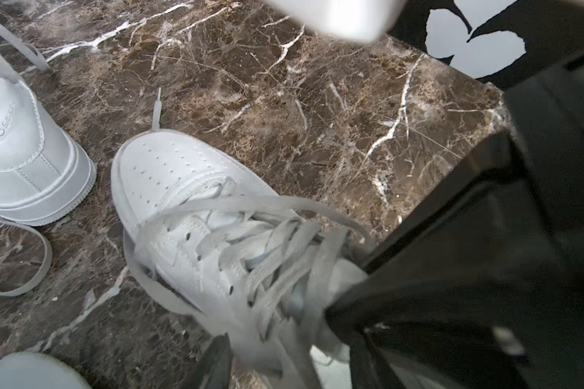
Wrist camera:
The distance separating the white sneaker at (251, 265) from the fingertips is 0.035 m.
